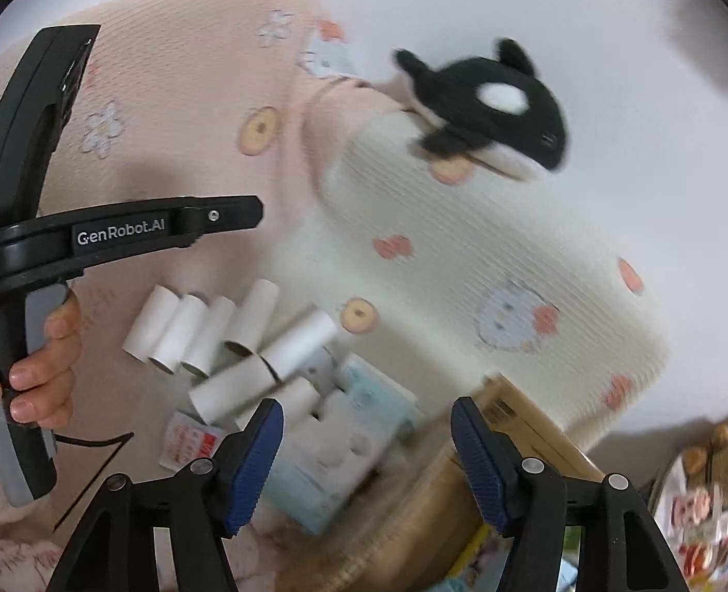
1. Which is closer to where the photo was taken from, the point at (171, 417) or the point at (485, 366)?
the point at (171, 417)
2. Give the pixel coordinates of any paper tubes. (Use "null" if it's out of view.)
(219, 331)
